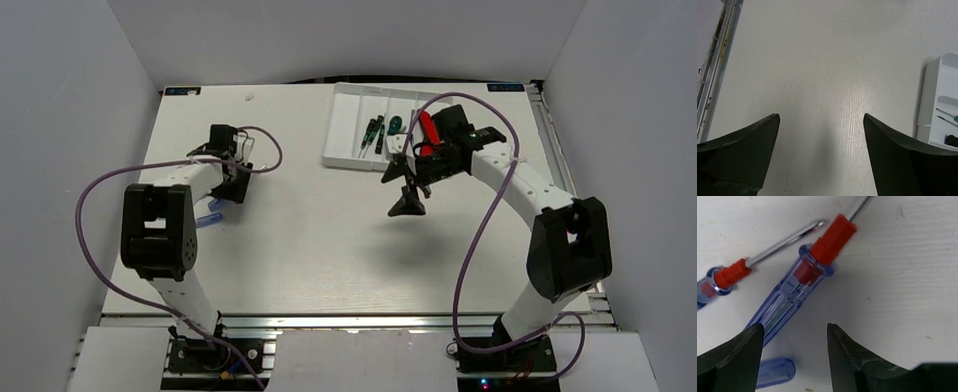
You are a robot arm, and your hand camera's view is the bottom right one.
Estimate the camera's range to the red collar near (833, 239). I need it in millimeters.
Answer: 123 mm
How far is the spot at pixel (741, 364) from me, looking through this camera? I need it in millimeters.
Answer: 95 mm
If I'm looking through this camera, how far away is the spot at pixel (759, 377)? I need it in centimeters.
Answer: 17.3 cm
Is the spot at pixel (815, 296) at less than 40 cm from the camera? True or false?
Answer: True
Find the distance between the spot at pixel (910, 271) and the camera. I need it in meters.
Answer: 0.136 m
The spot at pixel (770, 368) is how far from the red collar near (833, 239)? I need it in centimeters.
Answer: 11.2 cm
